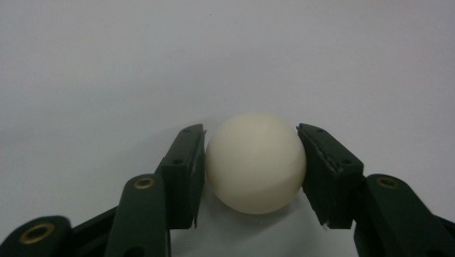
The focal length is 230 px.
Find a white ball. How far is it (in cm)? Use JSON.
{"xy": [254, 154], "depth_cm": 7.5}
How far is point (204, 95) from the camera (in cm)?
13.3
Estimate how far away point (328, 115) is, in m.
0.14
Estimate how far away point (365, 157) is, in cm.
12.5
